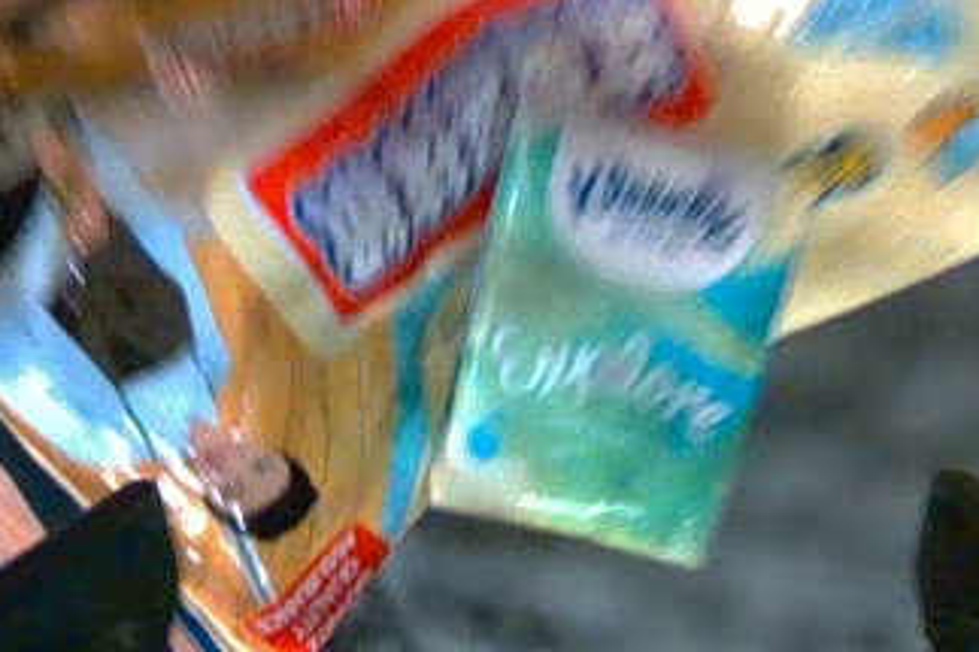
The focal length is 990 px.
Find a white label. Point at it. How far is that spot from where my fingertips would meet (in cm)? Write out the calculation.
Where the fingertips would meet: pixel (545, 530), depth: about 9.5 cm
White label: pixel (656, 210), depth: about 16.2 cm
Ahead = object depth - fingertip depth = 16.2 - 9.5 = 6.7 cm
Right of the fingertips: about 1.8 cm
Down from the fingertips: about -2.9 cm
Distance = sqrt(ahead^2 + right^2 + down^2) = sqrt(6.7^2 + 1.8^2 + (-2.9)^2) = 7.5 cm
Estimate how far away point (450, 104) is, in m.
0.17
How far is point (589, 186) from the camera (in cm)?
16.2
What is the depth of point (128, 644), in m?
0.09
